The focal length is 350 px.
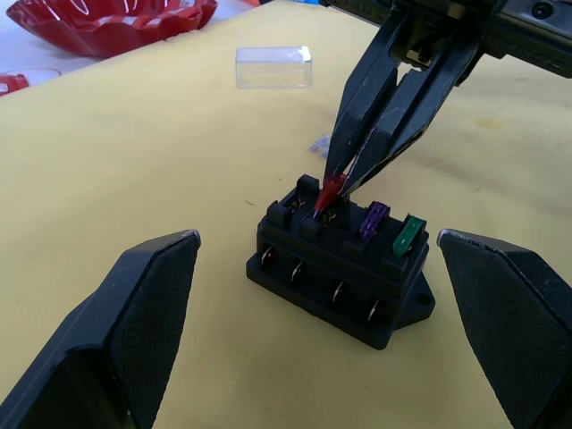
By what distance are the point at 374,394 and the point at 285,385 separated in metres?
0.030

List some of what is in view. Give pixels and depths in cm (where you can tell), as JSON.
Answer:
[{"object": "fuse box", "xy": [344, 268], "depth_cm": 12.9}, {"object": "clear cover", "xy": [273, 67]}]

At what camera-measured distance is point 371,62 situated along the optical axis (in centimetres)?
13.6

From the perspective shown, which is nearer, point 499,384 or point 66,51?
point 499,384

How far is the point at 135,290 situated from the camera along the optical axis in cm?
6.6

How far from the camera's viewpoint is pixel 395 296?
0.122 m

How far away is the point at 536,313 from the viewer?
0.064m

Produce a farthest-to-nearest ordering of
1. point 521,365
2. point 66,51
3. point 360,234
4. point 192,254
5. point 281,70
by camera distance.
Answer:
point 66,51
point 281,70
point 360,234
point 192,254
point 521,365

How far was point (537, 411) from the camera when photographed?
0.207 feet

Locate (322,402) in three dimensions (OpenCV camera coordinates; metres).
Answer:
(0.012, 0.063, 0.115)

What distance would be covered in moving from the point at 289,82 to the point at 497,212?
0.666 ft

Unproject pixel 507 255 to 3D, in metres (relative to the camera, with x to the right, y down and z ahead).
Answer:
(0.048, 0.009, 0.075)

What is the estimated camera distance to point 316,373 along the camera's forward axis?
123 mm

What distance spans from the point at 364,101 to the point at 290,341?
0.095m

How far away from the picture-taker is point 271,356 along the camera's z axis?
5.01 inches

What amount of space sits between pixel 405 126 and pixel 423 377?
3.50 inches

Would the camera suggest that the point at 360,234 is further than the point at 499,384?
Yes

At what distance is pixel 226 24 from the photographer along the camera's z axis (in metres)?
0.458
